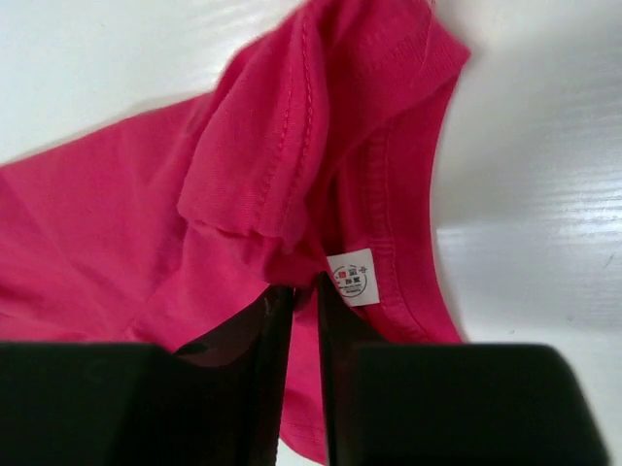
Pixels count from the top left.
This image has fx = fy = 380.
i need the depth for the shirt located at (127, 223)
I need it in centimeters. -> ~19.3 cm
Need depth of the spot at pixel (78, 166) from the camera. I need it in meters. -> ~0.196 m
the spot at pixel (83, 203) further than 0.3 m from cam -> nope
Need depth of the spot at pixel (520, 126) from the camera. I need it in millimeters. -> ~124 mm
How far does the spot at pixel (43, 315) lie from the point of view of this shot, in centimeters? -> ~28.2 cm
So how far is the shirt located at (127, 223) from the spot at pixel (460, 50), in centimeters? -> ~16.9 cm
